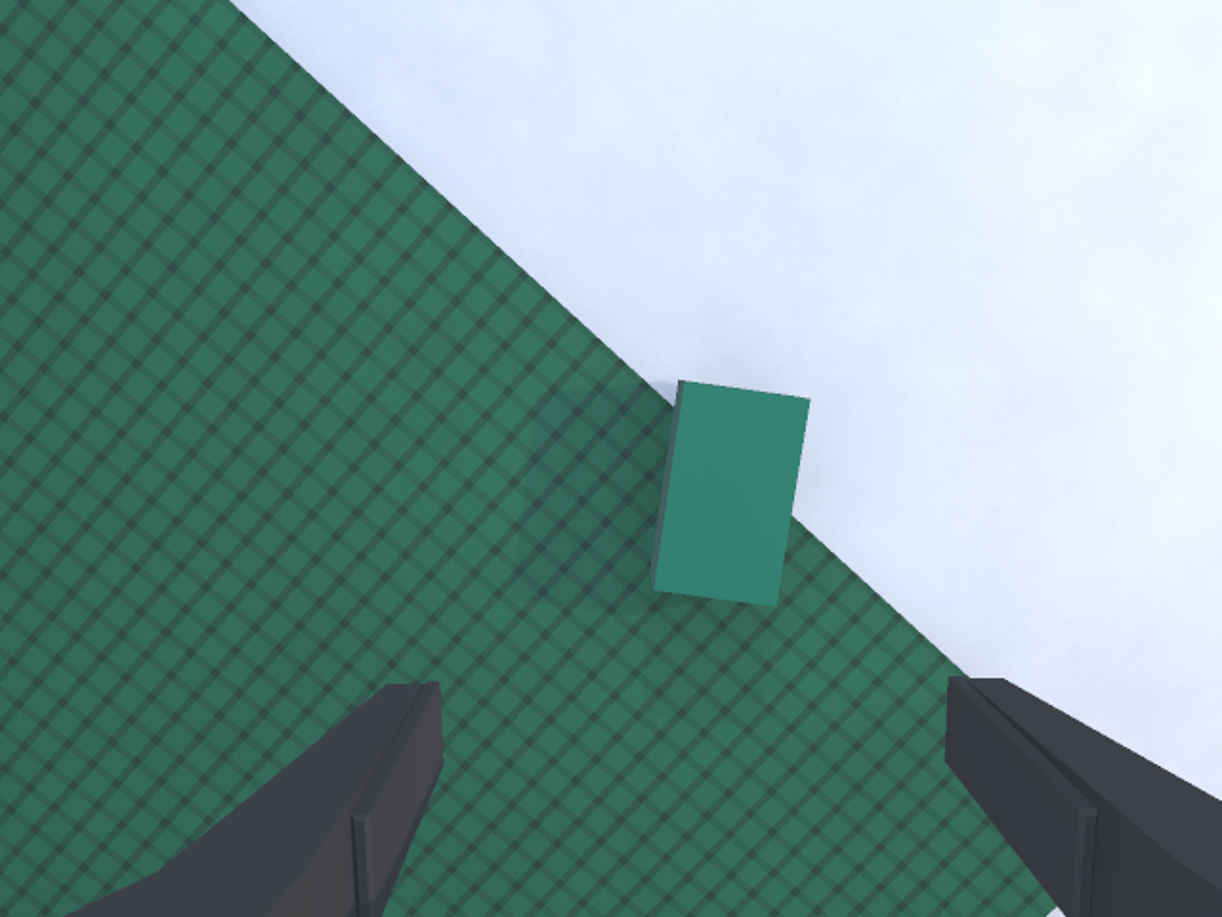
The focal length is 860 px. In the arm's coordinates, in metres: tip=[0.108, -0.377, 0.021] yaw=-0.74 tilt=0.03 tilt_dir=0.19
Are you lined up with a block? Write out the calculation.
Block: pixel (728, 491)
Spot straight below the gripper: (648, 543)
Gap right in the picture ≈ 0.020 m
Gap up in the picture ≈ 0.017 m
Picture right, in the arm's axes = (cos(yaw), sin(yaw)) = (cos(-0.74), sin(-0.74)) = (0.738, -0.674)
Picture up, in the arm's axes = (-sin(yaw), cos(yaw)) = (0.674, 0.738)
Move = gap right × picture right + gap up × picture up = 0.020 × (0.738, -0.674) + 0.017 × (0.674, 0.738) = (0.026, -0.001) m
Target = tip + move = (0.108, -0.377) + (0.026, -0.001) = (0.134, -0.378) m
Distance to move = √(0.026² + (-0.001)²) = 0.026 m
Lined up (within 0.02 m)? 0.026 ≥ 0.02, so no
